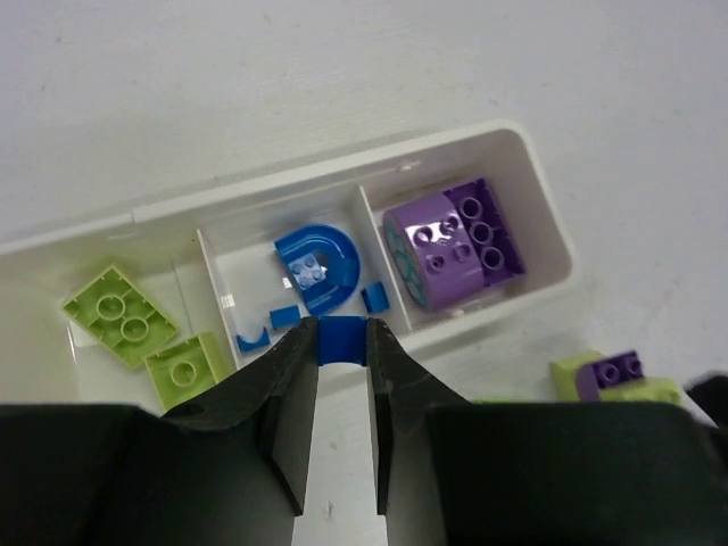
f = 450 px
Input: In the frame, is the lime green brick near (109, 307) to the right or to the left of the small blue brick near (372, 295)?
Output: Left.
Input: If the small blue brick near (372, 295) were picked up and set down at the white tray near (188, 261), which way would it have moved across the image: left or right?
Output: Left.
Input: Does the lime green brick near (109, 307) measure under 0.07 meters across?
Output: Yep.
